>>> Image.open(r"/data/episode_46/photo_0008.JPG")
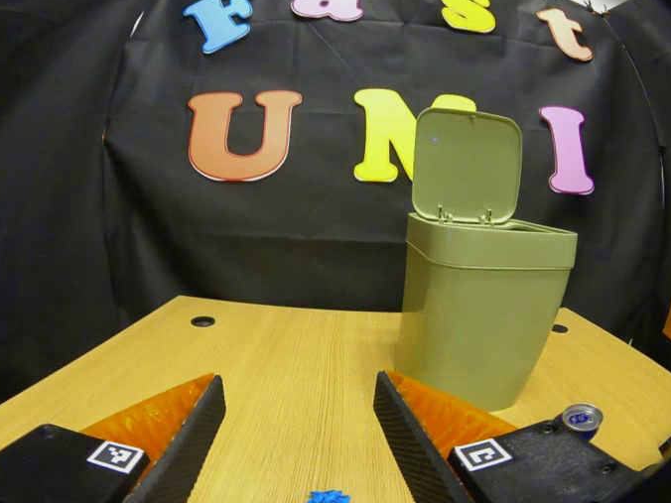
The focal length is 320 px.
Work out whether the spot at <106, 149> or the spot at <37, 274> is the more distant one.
the spot at <106, 149>
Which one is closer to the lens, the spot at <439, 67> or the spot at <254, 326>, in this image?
the spot at <254, 326>
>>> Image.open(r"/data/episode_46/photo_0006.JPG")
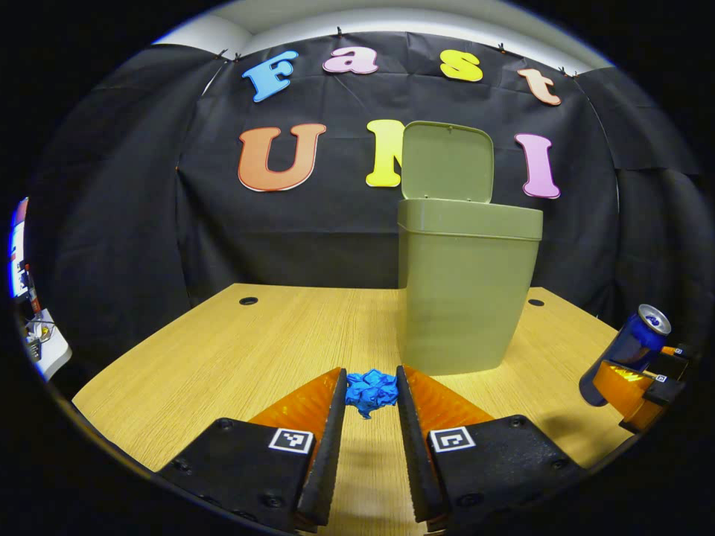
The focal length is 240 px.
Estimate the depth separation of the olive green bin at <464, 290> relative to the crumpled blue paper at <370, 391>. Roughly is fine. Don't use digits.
five inches
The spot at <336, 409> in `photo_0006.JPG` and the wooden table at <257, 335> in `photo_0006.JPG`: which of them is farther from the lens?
the wooden table at <257, 335> in `photo_0006.JPG`
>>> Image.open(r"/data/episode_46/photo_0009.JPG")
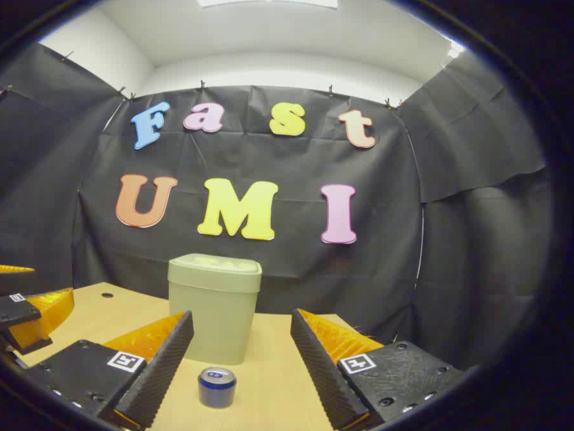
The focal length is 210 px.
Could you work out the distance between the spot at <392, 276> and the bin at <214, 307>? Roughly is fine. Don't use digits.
thirty-four inches
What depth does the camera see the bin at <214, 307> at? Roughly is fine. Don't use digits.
fourteen inches
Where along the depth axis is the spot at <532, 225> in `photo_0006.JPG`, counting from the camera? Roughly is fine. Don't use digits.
nine inches
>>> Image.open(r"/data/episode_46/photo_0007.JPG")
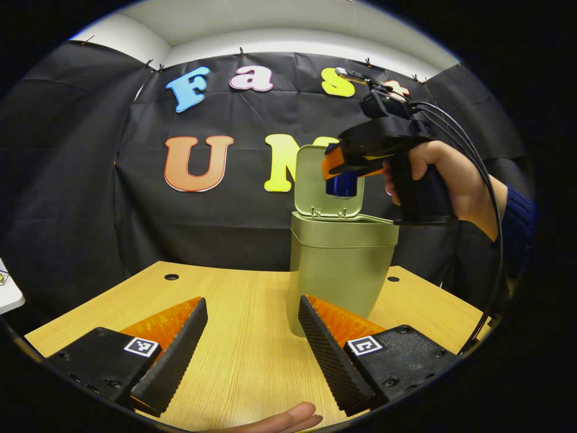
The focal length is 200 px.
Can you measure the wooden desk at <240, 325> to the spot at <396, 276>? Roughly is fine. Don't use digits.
twenty-four inches
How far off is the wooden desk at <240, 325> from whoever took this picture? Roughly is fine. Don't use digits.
thirteen inches
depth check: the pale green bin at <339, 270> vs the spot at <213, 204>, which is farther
the spot at <213, 204>
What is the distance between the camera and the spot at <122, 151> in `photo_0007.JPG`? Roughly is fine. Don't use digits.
twenty-three inches
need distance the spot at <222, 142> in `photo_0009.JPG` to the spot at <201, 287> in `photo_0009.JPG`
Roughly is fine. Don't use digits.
thirty-five inches
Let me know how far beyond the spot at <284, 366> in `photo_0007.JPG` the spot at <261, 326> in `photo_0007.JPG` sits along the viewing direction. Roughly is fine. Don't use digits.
four inches
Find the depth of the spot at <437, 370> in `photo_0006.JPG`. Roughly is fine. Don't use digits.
eleven inches
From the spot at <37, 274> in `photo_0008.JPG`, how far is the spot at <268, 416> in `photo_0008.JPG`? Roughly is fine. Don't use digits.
twenty-six inches
